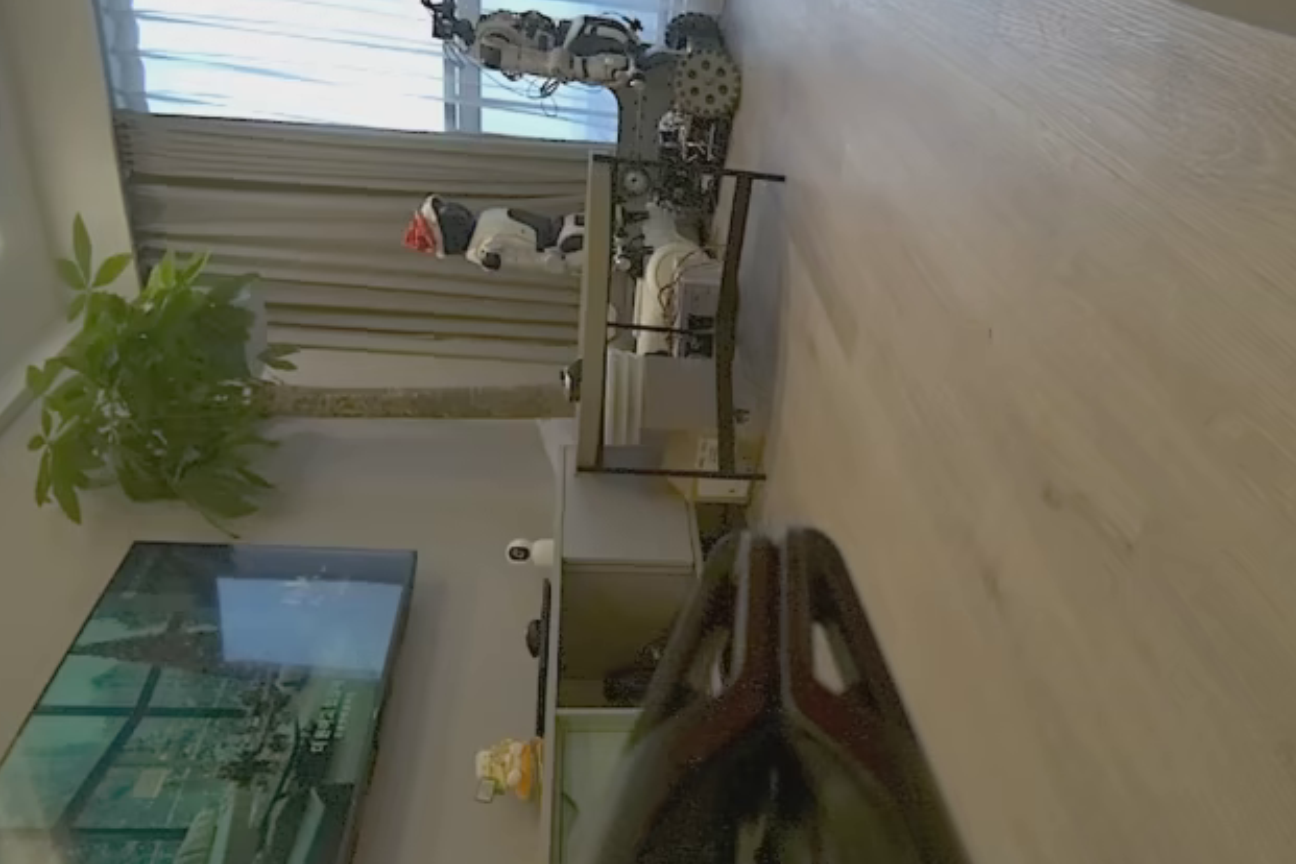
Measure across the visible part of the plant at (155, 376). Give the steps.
Physical span ≈ 80.2 cm
Edge pixels: (139, 500), (172, 256)
Apparent span = √((172 - 139)² + (500 - 256)²) = 246 px
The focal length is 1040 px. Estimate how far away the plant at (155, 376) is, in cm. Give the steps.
Depth = focal length · physical span / apparent span = 1040 · 80.2 / 246 = 339.1 cm
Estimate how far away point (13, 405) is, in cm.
350.7
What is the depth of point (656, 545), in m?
2.48
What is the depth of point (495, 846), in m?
2.25
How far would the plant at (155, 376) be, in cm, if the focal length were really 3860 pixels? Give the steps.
Depth = focal length · physical span / apparent span = 3860 · 80.2 / 246 = 1258.4 cm
